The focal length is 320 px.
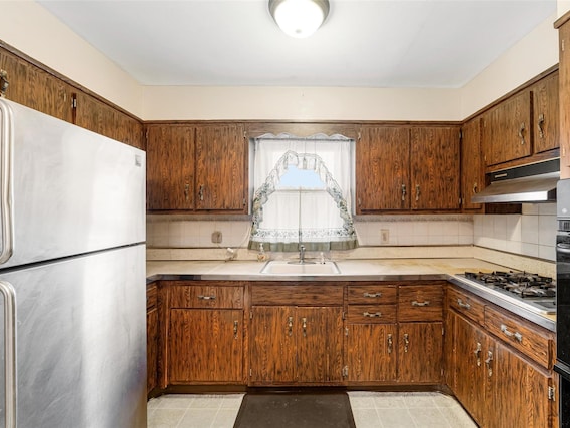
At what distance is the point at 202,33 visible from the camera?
202 centimetres

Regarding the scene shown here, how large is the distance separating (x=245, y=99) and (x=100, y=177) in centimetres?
181

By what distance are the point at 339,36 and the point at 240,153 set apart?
1.19 metres

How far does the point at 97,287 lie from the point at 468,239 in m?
2.97

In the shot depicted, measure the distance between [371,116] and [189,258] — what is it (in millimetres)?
2077

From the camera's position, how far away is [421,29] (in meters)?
1.93

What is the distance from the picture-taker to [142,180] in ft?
5.31

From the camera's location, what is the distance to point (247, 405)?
2.20 metres

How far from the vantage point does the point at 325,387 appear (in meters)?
2.32

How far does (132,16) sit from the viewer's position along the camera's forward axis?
188 cm

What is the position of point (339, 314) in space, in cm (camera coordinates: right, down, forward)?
(39, 72, 227)

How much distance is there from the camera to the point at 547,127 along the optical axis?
5.66 ft

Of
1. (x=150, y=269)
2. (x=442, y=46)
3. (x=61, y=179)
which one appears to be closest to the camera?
(x=61, y=179)

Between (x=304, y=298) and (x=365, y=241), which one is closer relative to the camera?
(x=304, y=298)

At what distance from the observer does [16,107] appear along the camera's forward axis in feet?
2.94

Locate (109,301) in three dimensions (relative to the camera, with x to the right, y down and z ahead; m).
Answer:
(-0.71, 0.35, 1.32)

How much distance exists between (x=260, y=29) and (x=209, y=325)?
2007 millimetres

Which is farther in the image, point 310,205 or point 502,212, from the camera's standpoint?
point 310,205

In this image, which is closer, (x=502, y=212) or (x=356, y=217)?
(x=502, y=212)

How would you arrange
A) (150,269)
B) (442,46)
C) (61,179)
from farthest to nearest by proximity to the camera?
(150,269) → (442,46) → (61,179)

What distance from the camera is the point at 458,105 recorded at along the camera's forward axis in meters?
2.78

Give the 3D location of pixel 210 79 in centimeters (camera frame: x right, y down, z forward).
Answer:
(-62, -114, 271)

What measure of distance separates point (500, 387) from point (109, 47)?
3166mm
